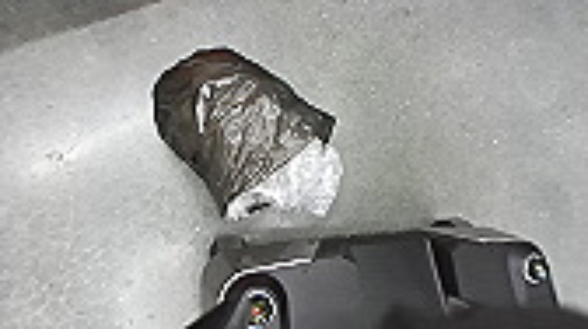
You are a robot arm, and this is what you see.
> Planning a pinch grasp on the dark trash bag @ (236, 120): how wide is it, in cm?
For the dark trash bag @ (236, 120), the width is 23cm.
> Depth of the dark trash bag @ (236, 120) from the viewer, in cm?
Seen from the camera, the dark trash bag @ (236, 120) lies at a depth of 55cm.
